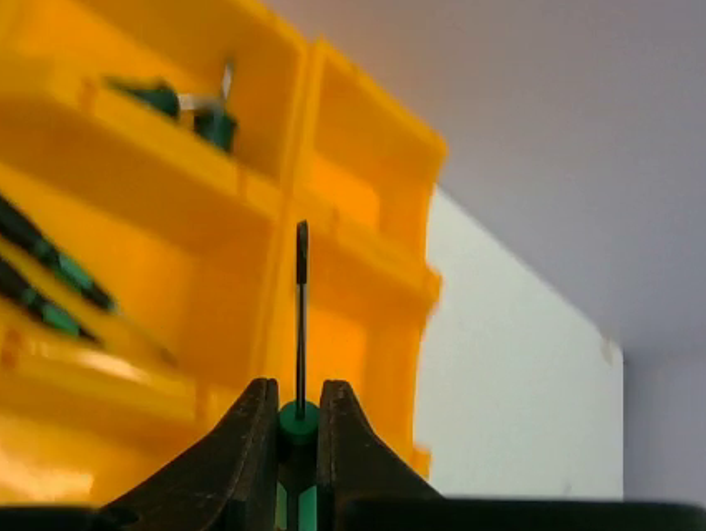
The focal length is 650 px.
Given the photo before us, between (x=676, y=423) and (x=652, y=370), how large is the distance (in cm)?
7.8

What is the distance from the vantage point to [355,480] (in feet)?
0.282

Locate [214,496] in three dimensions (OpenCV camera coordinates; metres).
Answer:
(-0.018, 0.029, 0.079)

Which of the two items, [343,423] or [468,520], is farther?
[343,423]

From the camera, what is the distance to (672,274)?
26.59 inches

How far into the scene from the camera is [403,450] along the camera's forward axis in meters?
0.384

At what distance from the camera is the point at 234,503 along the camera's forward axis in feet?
0.251

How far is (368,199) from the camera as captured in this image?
534mm

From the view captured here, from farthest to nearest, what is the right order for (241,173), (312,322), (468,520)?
(312,322)
(241,173)
(468,520)

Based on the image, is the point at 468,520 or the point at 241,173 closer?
the point at 468,520

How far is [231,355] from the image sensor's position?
0.329m

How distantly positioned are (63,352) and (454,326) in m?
0.395

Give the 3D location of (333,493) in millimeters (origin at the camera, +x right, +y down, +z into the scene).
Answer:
(-2, 29, 79)

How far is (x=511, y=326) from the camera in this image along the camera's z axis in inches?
25.78

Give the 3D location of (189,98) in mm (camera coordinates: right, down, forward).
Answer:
(-99, -100, 398)

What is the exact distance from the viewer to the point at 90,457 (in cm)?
31.7

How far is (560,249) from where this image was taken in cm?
66.7

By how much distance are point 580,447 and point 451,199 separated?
31.0 centimetres

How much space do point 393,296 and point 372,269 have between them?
0.038 meters

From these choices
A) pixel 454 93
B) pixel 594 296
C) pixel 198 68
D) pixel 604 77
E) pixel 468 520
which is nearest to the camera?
pixel 468 520

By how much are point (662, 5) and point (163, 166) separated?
33.2 centimetres

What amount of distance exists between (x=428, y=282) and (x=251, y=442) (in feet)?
1.137

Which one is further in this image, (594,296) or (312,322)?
(594,296)
